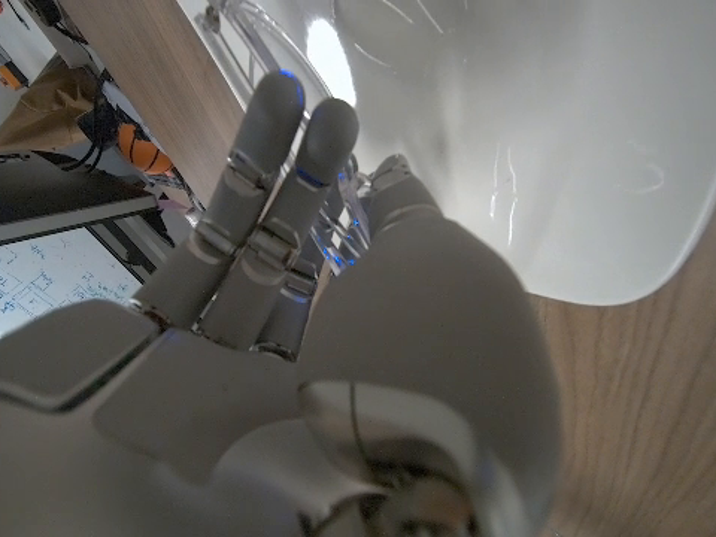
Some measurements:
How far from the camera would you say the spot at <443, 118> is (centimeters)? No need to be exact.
14 centimeters
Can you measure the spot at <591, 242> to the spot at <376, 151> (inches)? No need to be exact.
4 inches
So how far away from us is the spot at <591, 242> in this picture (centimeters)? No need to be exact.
13 centimeters
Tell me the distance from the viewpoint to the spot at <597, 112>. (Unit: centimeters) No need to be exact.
10 centimeters
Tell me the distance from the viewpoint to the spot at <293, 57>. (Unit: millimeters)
146 millimeters
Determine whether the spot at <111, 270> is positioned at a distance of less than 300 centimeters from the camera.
yes
